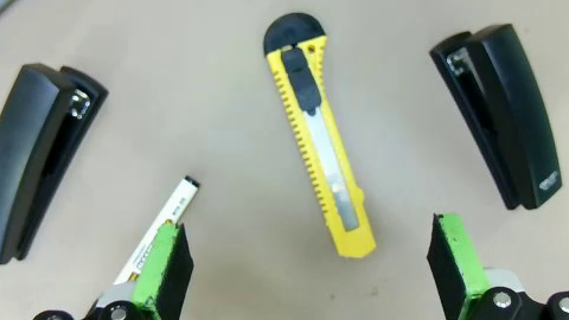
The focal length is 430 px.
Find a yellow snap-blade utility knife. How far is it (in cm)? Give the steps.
Pixel: (319, 140)
Endpoints: (288, 14), (346, 257)
Size in the image = √((346 − 288)² + (257 − 14)²) = 250 px
Actual size ≈ 14.5 cm
Depth = focal length × actual size ÷ size in the image = 430 × 14.5 ÷ 250 = 24.9 cm
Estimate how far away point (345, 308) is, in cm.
24.2
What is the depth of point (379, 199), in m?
0.251
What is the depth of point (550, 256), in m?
0.262
